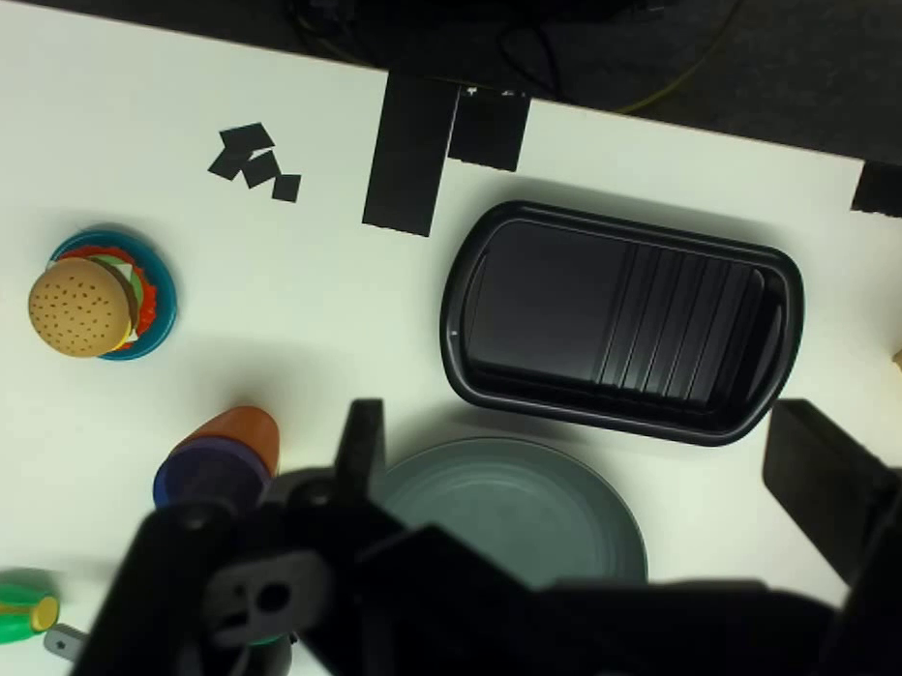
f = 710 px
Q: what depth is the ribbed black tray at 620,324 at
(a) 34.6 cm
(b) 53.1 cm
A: (b)
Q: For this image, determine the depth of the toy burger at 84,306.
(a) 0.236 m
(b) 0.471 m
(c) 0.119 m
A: (b)
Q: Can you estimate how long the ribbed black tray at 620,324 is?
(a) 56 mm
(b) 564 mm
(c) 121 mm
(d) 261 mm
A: (d)
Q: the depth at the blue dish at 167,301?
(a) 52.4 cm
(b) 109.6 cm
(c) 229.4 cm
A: (a)
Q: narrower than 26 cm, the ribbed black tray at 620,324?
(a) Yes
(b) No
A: (a)
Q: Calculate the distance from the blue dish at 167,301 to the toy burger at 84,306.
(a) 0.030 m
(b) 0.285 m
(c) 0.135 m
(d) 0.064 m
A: (d)
